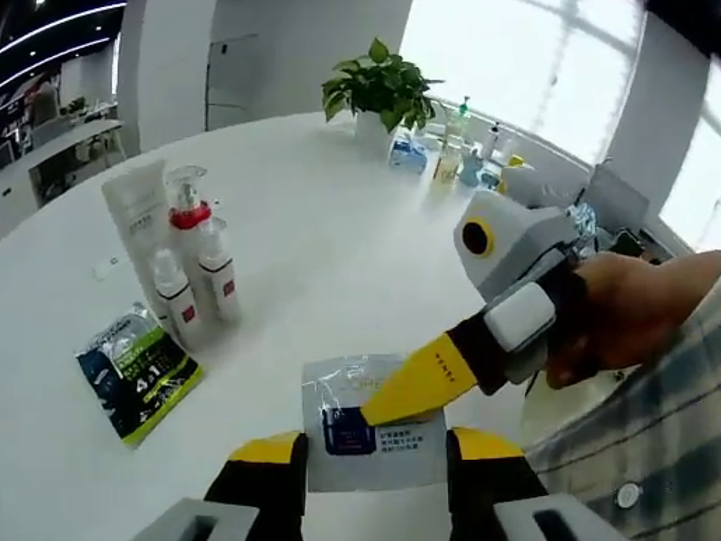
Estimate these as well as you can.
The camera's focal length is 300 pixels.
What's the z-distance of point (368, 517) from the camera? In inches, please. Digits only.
6.9
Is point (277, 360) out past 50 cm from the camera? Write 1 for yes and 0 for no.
0
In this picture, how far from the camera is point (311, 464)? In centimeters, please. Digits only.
9.8
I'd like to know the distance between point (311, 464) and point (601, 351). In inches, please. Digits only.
6.3
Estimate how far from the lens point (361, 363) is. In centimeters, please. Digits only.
12.5
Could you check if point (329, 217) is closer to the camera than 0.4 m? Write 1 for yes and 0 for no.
0
